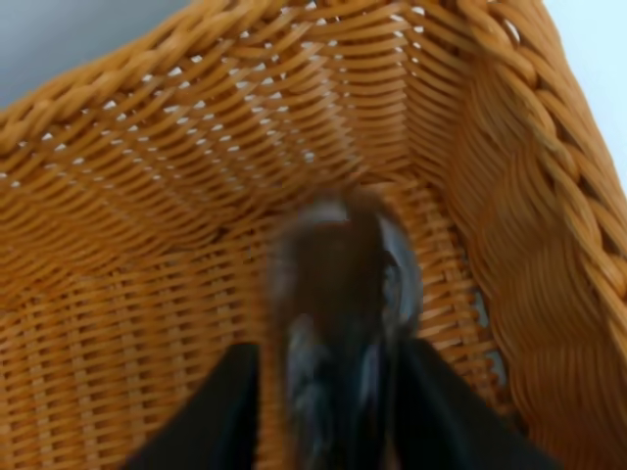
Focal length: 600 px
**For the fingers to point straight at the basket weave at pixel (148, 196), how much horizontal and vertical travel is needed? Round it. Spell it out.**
two inches left / zero inches up

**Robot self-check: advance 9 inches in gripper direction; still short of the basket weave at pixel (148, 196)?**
no

